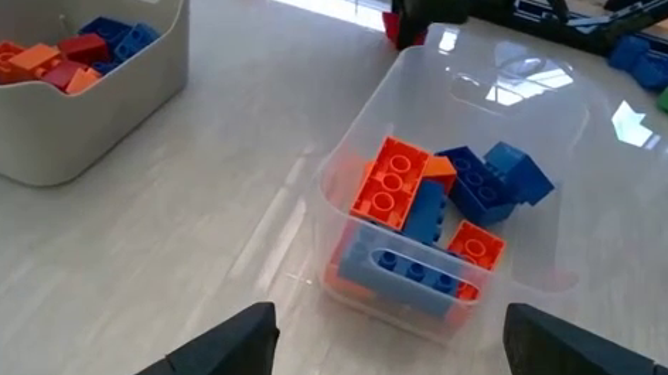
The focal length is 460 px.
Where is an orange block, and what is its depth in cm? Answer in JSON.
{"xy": [385, 194], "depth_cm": 27.6}
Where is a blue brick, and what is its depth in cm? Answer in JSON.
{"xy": [631, 47], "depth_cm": 53.3}
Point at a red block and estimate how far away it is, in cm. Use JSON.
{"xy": [84, 47], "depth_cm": 36.1}
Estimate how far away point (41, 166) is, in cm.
29.0
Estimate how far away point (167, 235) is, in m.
0.298
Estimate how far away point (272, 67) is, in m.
0.444
